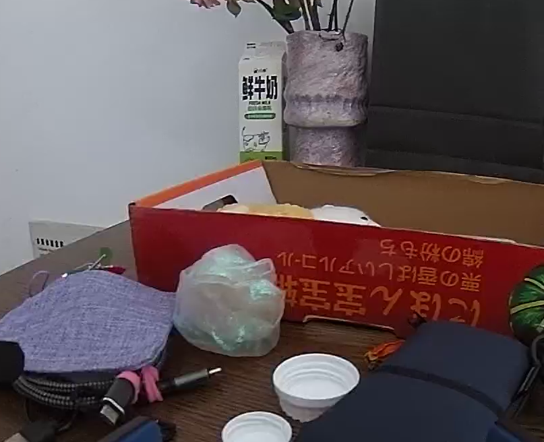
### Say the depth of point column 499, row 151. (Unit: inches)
Somewhere near 24.9 in.

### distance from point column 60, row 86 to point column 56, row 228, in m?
Looks like 0.376 m.

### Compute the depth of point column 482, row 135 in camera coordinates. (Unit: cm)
The depth is 63.9 cm.

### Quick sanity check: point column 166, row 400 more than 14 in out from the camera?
no

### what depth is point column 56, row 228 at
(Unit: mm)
That's 1272 mm.

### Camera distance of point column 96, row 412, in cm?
The depth is 23.3 cm.

